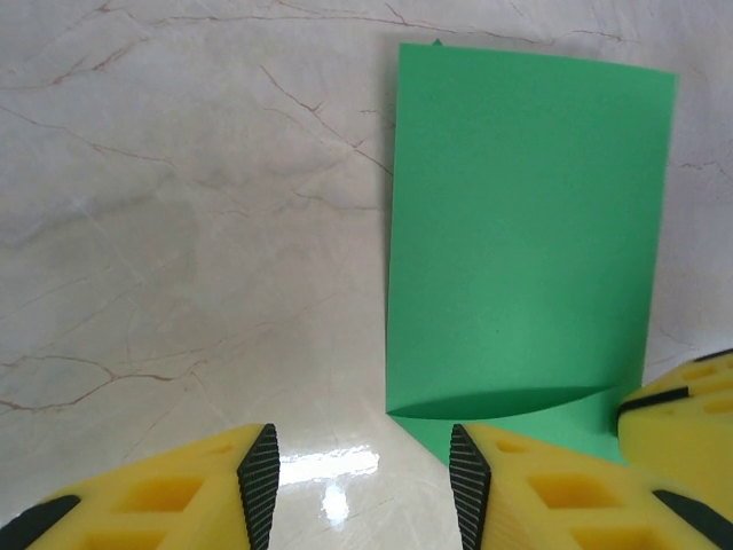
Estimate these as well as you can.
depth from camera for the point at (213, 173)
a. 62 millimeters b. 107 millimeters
b.
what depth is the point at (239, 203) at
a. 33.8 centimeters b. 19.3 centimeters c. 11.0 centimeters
c.
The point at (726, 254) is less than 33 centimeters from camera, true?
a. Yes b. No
a.
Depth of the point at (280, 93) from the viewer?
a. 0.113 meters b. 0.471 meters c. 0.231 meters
a.
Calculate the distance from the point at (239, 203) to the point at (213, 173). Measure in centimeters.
0.9 centimeters.
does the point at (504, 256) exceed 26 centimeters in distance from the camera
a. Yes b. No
b.
